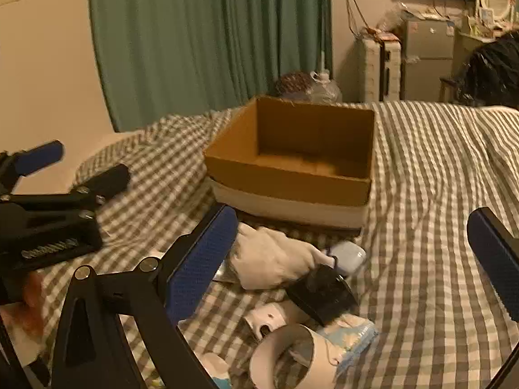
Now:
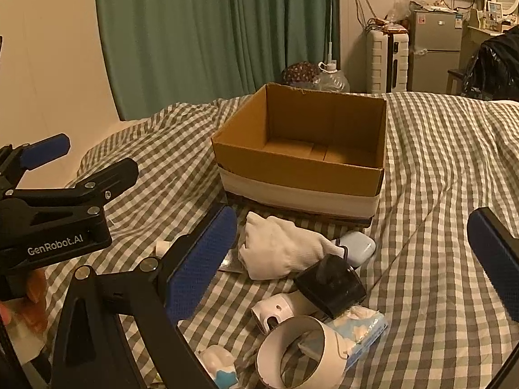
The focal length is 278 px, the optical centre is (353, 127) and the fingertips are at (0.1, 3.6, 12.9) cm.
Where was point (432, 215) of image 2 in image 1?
[422, 223]
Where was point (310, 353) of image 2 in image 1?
[302, 360]
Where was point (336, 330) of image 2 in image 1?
[326, 337]
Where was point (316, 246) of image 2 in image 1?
[306, 256]
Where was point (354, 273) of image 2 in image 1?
[343, 282]
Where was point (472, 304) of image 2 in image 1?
[461, 311]
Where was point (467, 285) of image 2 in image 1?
[457, 293]
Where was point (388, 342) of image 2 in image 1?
[378, 348]
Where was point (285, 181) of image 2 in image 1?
[276, 192]
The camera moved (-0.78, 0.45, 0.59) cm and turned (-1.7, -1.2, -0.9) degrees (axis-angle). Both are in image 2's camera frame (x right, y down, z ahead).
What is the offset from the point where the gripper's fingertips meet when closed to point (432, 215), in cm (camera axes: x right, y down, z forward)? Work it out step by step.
Same point in image 1: (422, 223)
Lens distortion: small
Without the rotation = (422, 223) rotated by (1.7, 1.2, 0.9) degrees = (426, 215)
Parallax in x = 426 - 432 = -6 px, too small to triangulate
Depth ≈ 35.8 cm
Right of the camera ≈ 10.8 cm
Down from the camera ≈ 12.1 cm
From the fingertips = (right, down, depth) - fingertips = (10.8, 12.1, 35.8) - (0.1, 3.6, 12.9) = (10.7, 8.5, 22.9) cm
Would the fingertips close on that exact spot? no
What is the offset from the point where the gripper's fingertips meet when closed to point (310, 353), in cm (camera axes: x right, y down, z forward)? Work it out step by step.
Same point in image 1: (302, 360)
Lens distortion: too large to triangulate
Depth ≈ 18.7 cm
Right of the camera ≈ -3.9 cm
Down from the camera ≈ 20.5 cm
From the fingertips = (right, down, depth) - fingertips = (-3.9, 20.5, 18.7) - (0.1, 3.6, 12.9) = (-4.0, 16.9, 5.8) cm
Would the fingertips close on that exact spot? no
